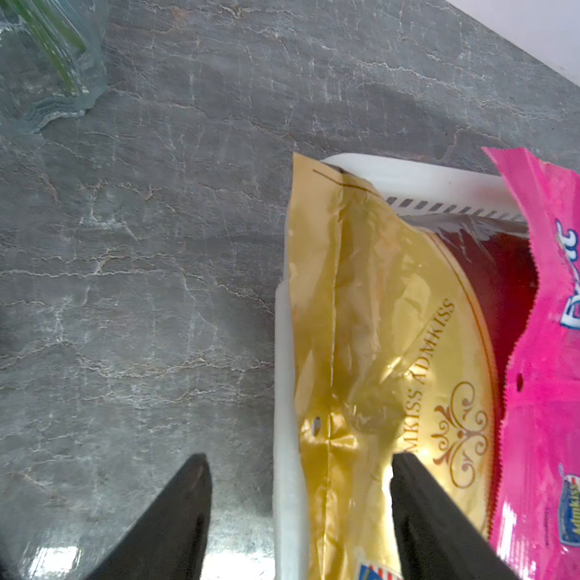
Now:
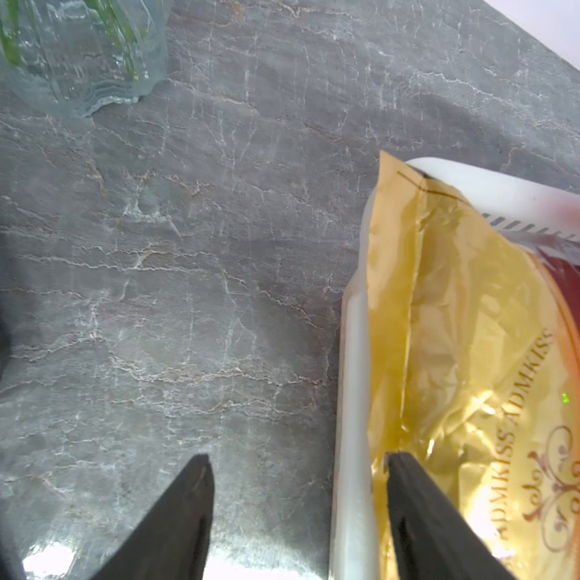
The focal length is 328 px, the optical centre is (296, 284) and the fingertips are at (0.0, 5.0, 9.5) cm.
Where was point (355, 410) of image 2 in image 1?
[284, 383]
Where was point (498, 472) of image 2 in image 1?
[409, 425]
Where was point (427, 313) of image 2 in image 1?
[347, 294]
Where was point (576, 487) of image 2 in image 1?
[480, 433]
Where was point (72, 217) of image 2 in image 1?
[29, 230]
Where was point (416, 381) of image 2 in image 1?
[342, 355]
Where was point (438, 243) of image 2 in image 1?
[354, 231]
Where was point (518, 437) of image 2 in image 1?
[425, 394]
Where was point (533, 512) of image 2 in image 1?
[441, 457]
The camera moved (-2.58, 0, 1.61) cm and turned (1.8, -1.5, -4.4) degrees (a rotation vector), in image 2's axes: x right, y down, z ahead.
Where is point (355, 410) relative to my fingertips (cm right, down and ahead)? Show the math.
In image 1: (284, 383)
Lens distortion: small
With the camera's turn undone = (284, 383) rotated by (-1.8, 1.5, 4.4) degrees = (284, 393)
Parallax in x = 284 − 355 = -71 px
Pixels from centre = 284 − 296 = -12 px
Depth = (focal length × move right − pixels from centre × move ahead) / parallax = (328 × (-2.58) − (-12) × 1.61) / (-71) = (-846.24 − (-19.32)) / (-71) = -826.92 / (-71) = 11.6 cm
Right of the camera ≈ 2.1 cm
Down from the camera ≈ 4.2 cm
Offset = (right, down, depth) − fingertips = (2.1, 4.2, 11.6) − (0.0, 5.0, 9.5) = (2.1, -0.8, 2.1) cm
Would closing now pinch that exact spot? no
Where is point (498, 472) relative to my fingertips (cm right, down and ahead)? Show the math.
In image 1: (409, 425)
Lens distortion: small
With the camera's turn undone = (409, 425) rotated by (-1.8, 1.5, 4.4) degrees = (409, 448)
Parallax in x = 409 − 498 = -89 px
Pixels from centre = 409 − 296 = 113 px
Depth = (focal length × move right − pixels from centre × move ahead) / parallax = (328 × (-2.58) − 113 × 1.61) / (-89) = (-846.24 − 181.93) / (-89) = -1028.17 / (-89) = 11.6 cm
Right of the camera ≈ 7.2 cm
Down from the camera ≈ 6.2 cm
Offset = (right, down, depth) − fingertips = (7.2, 6.2, 11.6) − (0.0, 5.0, 9.5) = (7.2, 1.2, 2.1) cm
Would closing now pinch that exact spot? no
